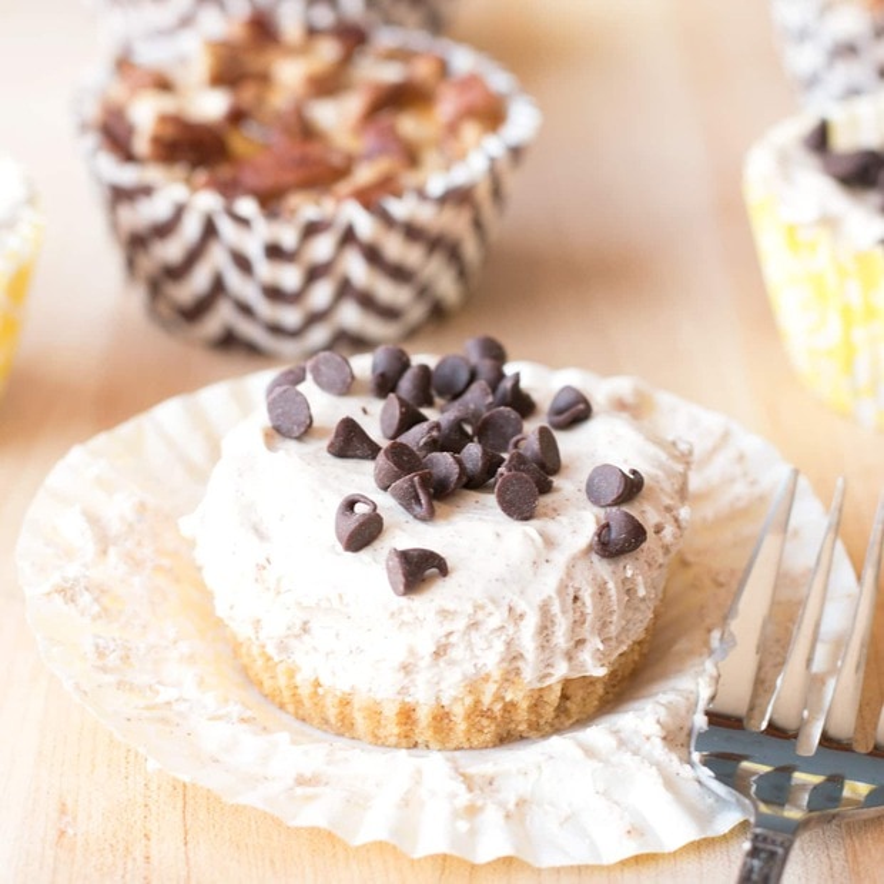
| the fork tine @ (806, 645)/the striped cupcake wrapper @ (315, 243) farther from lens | The striped cupcake wrapper |
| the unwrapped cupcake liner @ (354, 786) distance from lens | 27.3 cm |
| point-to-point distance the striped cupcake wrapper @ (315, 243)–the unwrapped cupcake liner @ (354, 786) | 11.5 cm |
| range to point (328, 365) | 30.6 cm |
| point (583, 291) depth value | 40.4 cm |
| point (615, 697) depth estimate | 29.3 cm |
